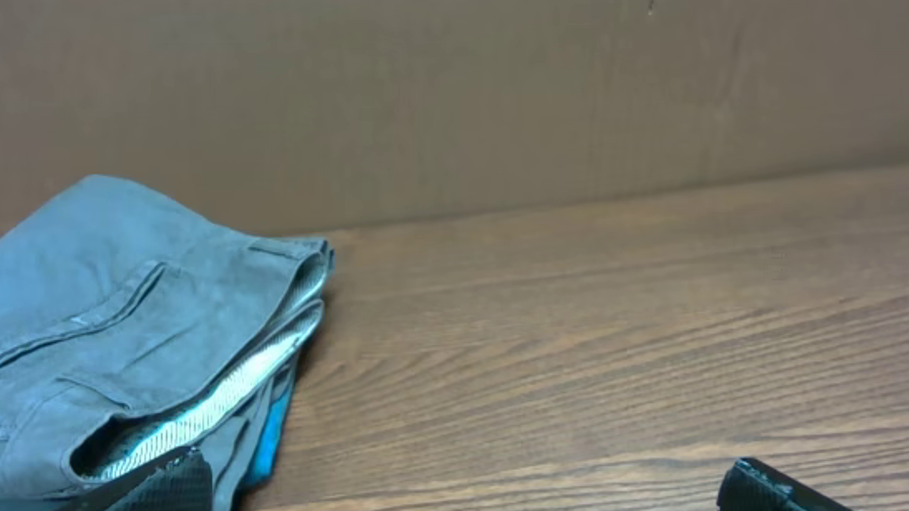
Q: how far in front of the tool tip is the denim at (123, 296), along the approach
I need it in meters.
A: Roughly 0.249 m.
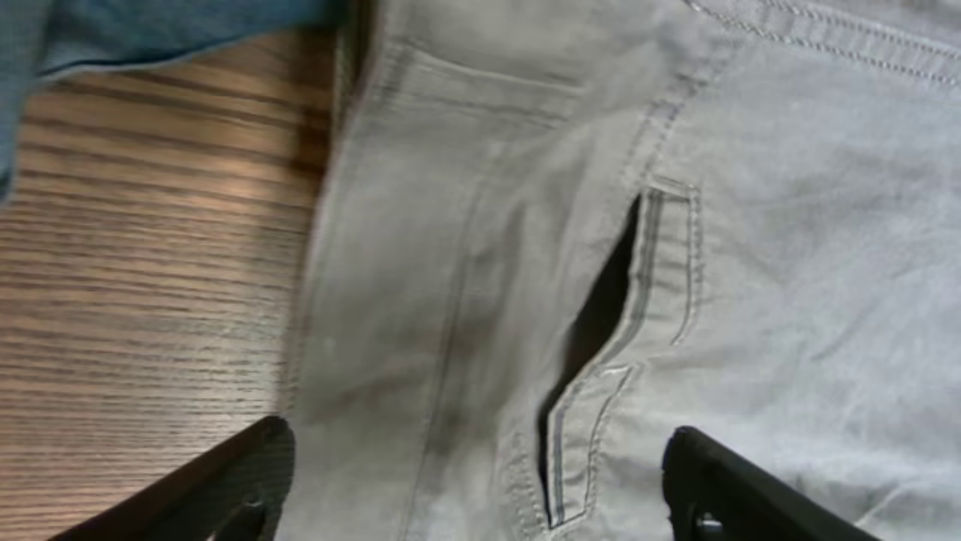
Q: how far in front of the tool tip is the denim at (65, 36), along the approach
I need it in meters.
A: Roughly 0.032 m.
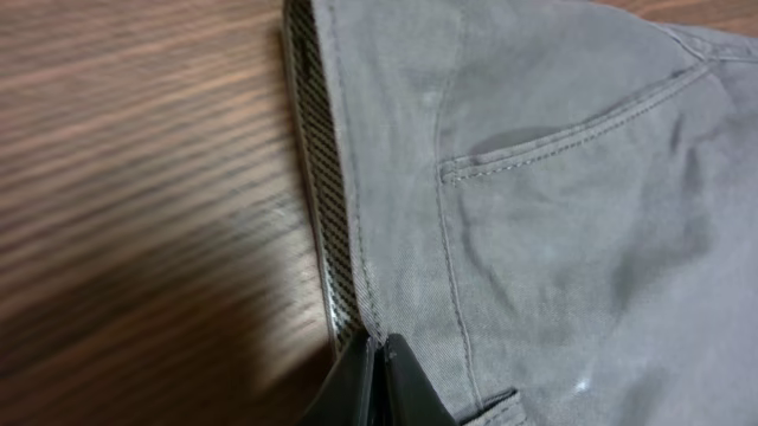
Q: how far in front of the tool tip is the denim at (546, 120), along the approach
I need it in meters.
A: Roughly 0.065 m.
